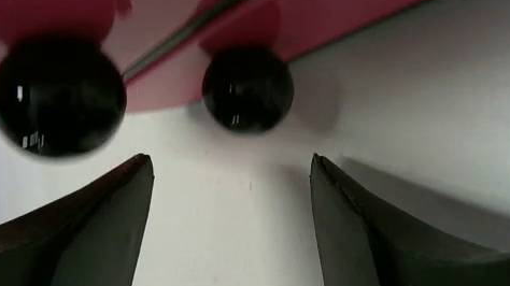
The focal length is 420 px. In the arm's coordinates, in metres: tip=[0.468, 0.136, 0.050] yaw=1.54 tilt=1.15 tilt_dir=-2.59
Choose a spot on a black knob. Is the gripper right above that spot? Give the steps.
Black knob: pixel (58, 94)
Spot straight below the gripper: (295, 160)
Error right in the picture ≈ 0.028 m, ignoring height (the point only appears left of the landing spot because of the viewpoint)
Error up in the picture ≈ 0.023 m
Picture right, in the arm's axes = (cos(yaw), sin(yaw)) = (cos(1.54), sin(1.54)) = (0.031, 1.000)
Picture up, in the arm's axes = (-sin(yaw), cos(yaw)) = (-1.000, 0.031)
Move = error right · picture right + error up · picture up = 0.028 · (0.031, 1.000) + 0.023 · (-1.000, 0.031) = (-0.022, 0.029) m
Goal = tip + move = (0.468, 0.136) + (-0.022, 0.029) = (0.446, 0.165) m
Distance to move = √((-0.022)² + 0.029²) = 0.036 m
Lined up (within 0.02 m)? 0.036 ≥ 0.02, so no
